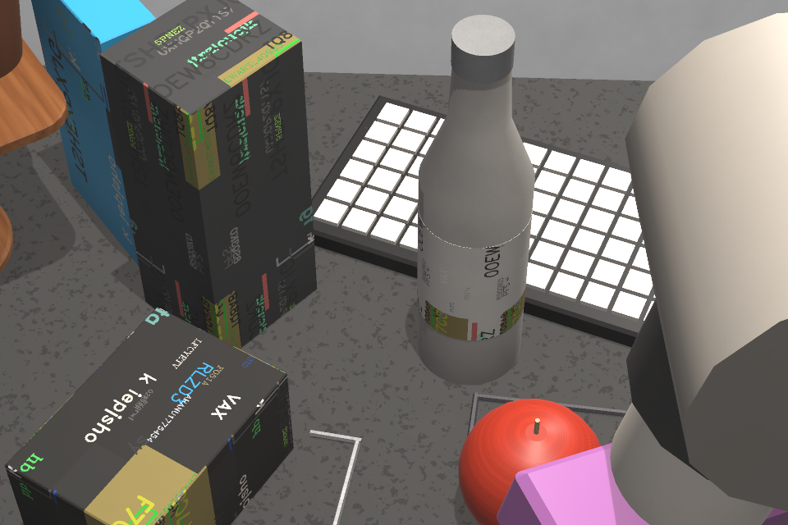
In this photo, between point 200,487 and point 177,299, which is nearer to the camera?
point 200,487

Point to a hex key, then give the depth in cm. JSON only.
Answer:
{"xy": [504, 399], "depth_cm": 88.8}

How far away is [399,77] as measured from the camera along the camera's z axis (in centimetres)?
107.4

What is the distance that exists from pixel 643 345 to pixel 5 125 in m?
0.456

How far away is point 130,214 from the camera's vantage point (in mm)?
884

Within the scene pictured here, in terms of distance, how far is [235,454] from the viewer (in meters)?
0.806

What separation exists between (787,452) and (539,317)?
1.523 ft

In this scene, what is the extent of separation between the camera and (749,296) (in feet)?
1.423

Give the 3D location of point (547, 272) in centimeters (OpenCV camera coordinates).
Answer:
(9.0, 0.6, 93.3)

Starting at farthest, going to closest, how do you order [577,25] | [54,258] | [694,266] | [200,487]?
[577,25]
[54,258]
[200,487]
[694,266]

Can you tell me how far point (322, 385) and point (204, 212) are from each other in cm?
13.8

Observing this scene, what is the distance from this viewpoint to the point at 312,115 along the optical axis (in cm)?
104.9

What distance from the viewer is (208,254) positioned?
842 millimetres

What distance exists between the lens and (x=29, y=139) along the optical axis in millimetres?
859

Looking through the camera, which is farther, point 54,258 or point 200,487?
point 54,258

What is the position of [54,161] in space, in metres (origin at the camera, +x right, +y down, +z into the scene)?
(-0.218, -0.065, 1.022)

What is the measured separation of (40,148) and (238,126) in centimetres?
27.3

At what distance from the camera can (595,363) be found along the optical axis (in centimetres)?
90.9
